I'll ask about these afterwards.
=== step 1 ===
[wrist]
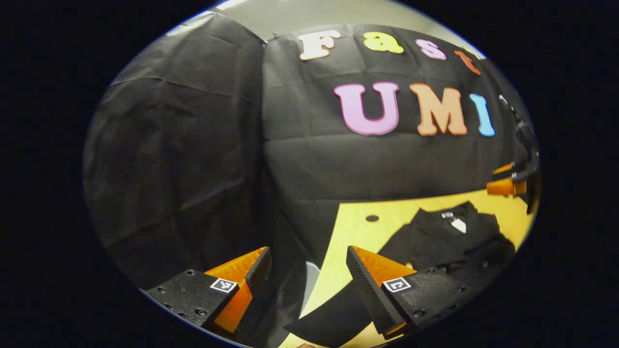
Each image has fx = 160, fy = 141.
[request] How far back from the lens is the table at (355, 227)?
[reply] 483 mm
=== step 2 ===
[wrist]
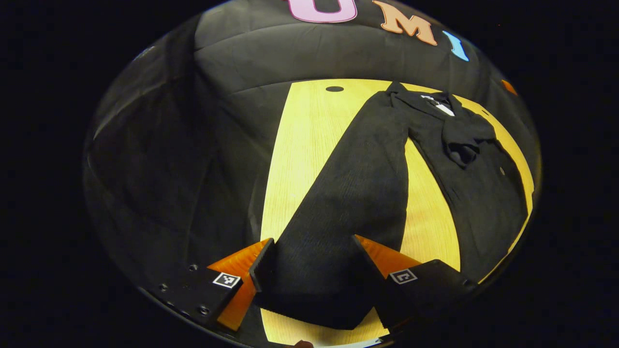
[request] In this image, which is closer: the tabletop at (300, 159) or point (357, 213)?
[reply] point (357, 213)
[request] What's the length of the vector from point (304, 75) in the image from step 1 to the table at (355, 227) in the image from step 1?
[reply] 905 mm
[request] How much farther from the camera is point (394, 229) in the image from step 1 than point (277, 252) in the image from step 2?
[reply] 286 mm
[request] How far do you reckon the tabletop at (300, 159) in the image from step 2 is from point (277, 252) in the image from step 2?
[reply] 147 mm
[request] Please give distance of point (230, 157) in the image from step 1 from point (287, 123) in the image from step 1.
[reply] 409 mm
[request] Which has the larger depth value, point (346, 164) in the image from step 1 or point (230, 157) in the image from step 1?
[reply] point (346, 164) in the image from step 1
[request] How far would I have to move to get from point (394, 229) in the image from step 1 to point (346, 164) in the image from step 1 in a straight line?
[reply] 432 mm
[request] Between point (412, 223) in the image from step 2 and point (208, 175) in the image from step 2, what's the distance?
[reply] 603 mm
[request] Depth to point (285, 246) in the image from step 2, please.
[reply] 134 mm
